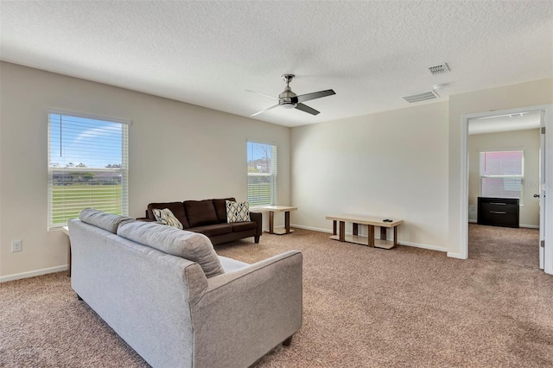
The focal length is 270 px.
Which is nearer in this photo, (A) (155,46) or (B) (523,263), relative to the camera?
(A) (155,46)

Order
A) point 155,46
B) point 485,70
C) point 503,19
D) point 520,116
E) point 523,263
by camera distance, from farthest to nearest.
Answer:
1. point 520,116
2. point 523,263
3. point 485,70
4. point 155,46
5. point 503,19

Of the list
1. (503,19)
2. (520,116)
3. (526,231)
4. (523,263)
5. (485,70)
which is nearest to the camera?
(503,19)

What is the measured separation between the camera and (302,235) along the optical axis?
19.4 ft

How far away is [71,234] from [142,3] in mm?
2255

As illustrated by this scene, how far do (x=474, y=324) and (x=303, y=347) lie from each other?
152 centimetres

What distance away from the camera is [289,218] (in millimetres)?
6637

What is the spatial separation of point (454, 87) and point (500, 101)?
0.67m

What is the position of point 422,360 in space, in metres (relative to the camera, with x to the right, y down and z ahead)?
(0.98, 1.19, 1.85)

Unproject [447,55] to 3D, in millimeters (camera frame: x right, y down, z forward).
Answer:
(1840, -1383, 2953)

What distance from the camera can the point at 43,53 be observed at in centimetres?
295

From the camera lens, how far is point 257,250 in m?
4.59

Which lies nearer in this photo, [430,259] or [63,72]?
[63,72]

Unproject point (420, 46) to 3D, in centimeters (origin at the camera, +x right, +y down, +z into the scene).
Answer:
(144, -138, 274)

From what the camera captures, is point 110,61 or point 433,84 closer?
point 110,61

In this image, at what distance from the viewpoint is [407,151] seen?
202 inches

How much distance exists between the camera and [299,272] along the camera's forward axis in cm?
200

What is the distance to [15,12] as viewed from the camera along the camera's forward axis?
222cm

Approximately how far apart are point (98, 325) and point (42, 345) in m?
0.36

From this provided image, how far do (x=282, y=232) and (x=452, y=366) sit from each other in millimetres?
4357

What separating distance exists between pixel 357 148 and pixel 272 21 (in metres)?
3.93

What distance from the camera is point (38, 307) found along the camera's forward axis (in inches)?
102

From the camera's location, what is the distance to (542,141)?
3.73 m
